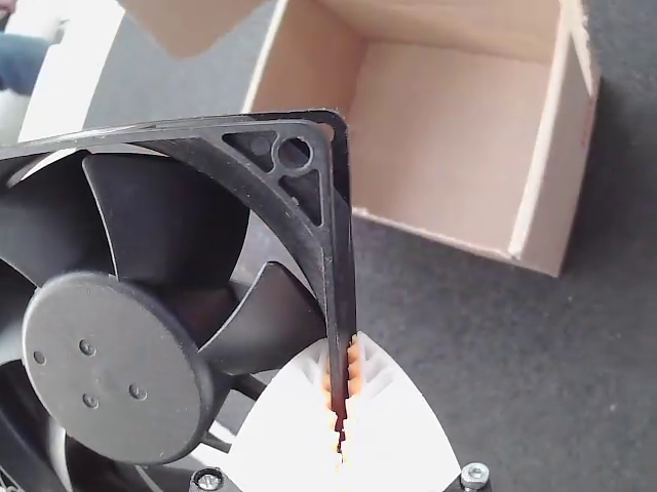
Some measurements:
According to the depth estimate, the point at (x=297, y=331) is 141 millimetres from the camera.
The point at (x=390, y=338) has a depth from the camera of 347 millimetres.
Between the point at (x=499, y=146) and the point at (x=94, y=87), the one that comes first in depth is the point at (x=499, y=146).
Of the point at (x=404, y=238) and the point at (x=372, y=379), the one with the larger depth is the point at (x=404, y=238).
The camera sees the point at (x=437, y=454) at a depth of 105 millimetres.
